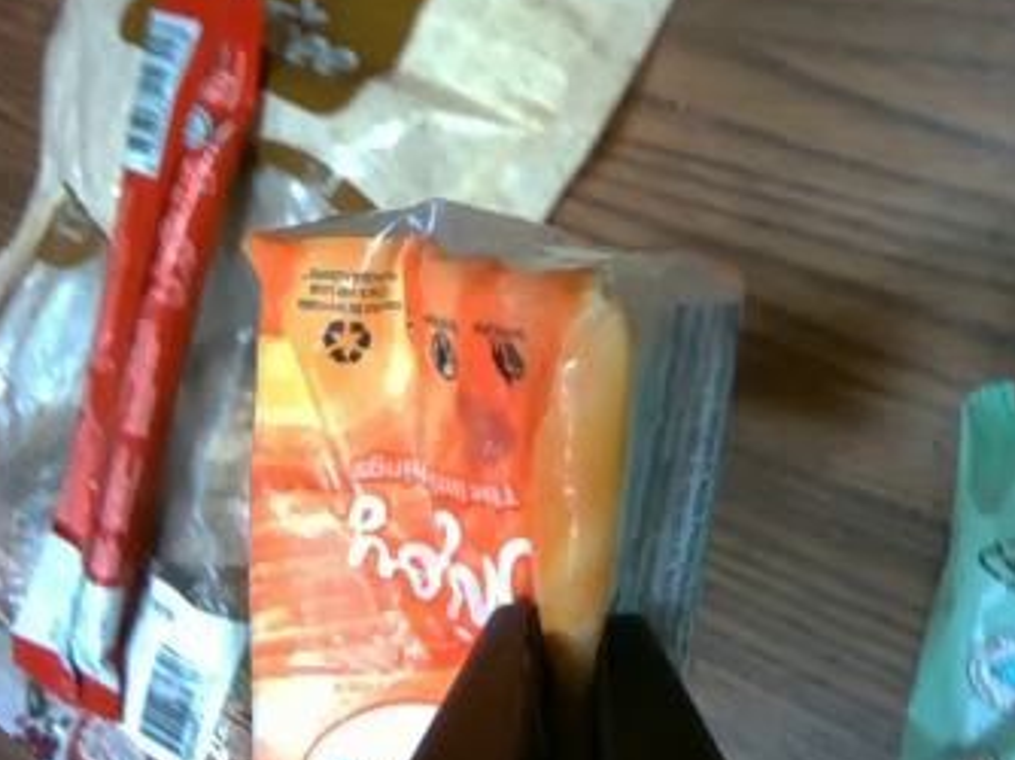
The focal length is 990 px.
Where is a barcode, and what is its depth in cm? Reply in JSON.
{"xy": [171, 31], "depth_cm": 20.2}
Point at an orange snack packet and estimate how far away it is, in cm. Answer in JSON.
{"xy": [493, 363], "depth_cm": 9.6}
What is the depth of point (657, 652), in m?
0.081
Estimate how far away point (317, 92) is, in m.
0.191
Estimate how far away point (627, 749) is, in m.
0.066
